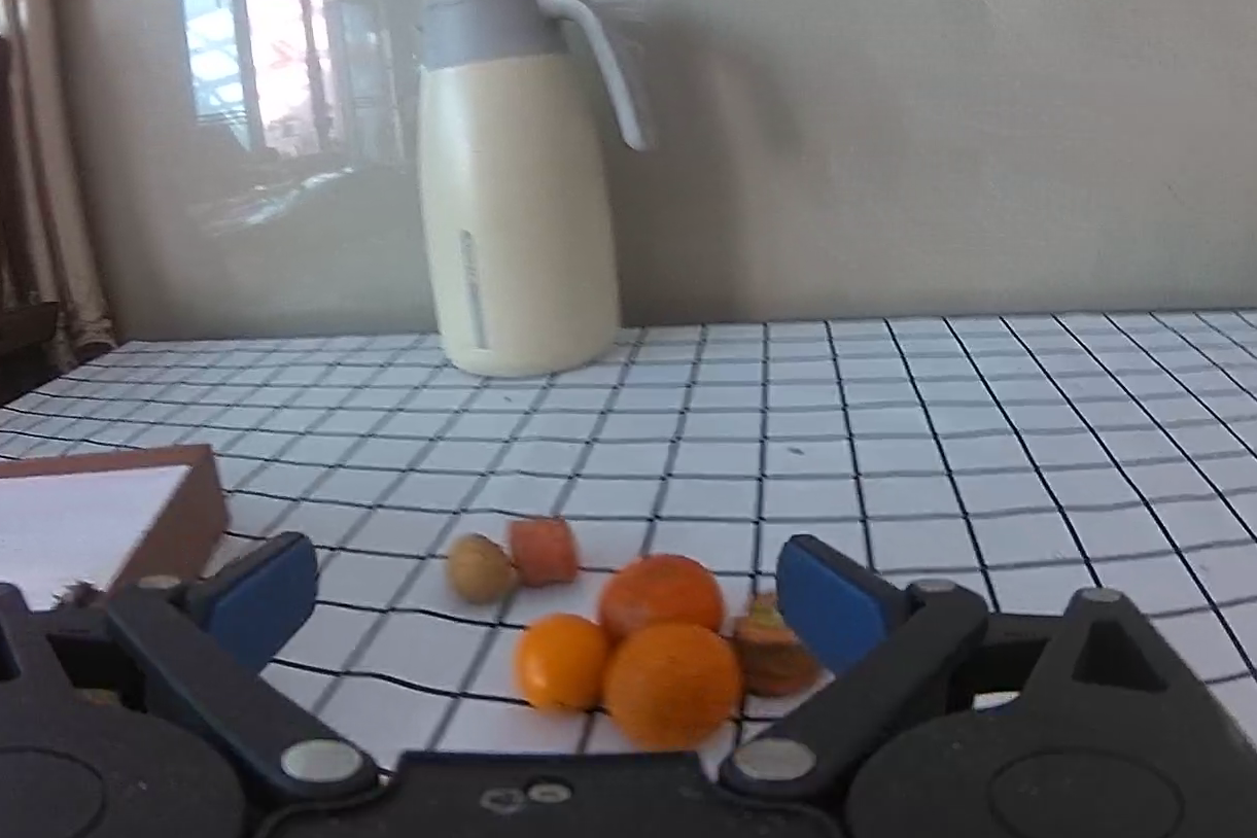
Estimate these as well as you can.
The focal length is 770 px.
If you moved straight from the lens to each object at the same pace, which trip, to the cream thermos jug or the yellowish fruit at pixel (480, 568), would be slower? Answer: the cream thermos jug
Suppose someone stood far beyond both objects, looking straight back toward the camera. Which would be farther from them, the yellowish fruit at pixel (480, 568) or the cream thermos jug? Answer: the yellowish fruit
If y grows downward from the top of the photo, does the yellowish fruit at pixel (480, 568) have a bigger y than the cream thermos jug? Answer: yes
